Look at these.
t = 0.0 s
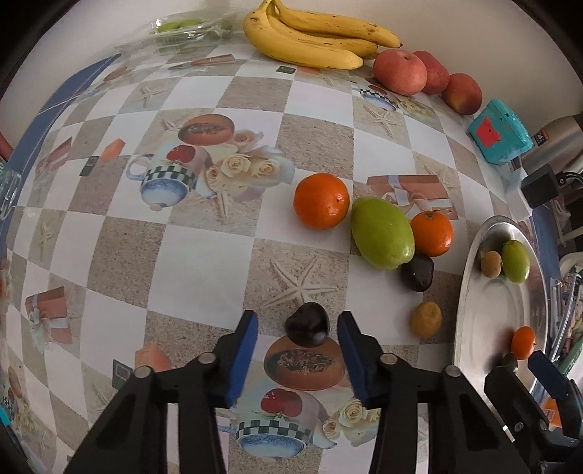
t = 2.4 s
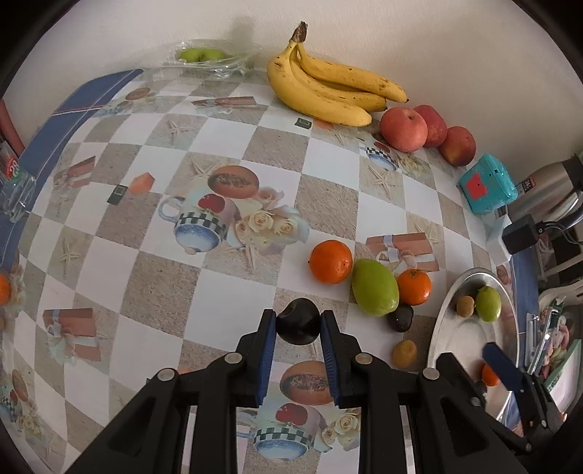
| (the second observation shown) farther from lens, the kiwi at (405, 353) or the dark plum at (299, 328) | the kiwi |
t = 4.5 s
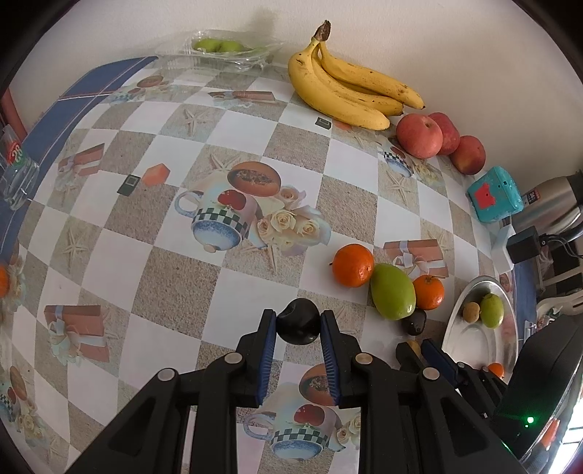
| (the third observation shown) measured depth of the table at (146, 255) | 16.1 cm |
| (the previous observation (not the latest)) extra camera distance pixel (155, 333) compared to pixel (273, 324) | 3.9 cm |
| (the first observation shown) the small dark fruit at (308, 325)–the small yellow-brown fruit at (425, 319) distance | 8.2 cm |
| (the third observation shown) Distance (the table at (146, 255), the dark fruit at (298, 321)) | 14.1 cm |
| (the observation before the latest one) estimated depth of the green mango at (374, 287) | 17.0 cm |
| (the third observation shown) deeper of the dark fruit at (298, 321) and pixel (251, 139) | pixel (251, 139) |
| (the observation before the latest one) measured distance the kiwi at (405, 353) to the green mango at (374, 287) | 7.0 cm |
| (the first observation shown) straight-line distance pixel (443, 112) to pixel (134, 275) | 41.9 cm |
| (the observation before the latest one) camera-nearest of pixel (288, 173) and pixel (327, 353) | pixel (327, 353) |
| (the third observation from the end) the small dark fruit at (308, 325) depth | 12.0 cm |
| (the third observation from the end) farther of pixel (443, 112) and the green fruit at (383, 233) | pixel (443, 112) |
